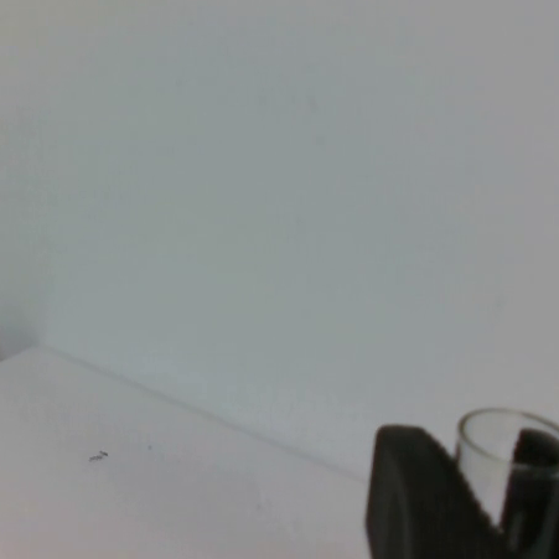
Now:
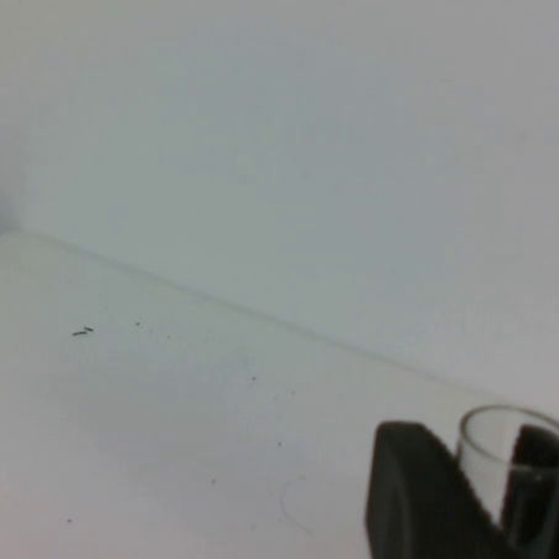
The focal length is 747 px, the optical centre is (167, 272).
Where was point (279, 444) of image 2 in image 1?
out of view
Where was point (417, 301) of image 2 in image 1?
hidden
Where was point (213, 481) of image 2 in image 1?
out of view
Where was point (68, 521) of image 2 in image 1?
out of view
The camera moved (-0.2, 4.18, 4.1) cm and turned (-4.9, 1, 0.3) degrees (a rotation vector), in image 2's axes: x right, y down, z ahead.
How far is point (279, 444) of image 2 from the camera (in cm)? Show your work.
Match in image 1: out of view, so can't triangulate
Estimated depth ≈ 37.1 cm
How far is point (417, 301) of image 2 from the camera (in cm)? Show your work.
Match in image 1: hidden, so can't triangulate
Estimated depth ≈ 43.0 cm
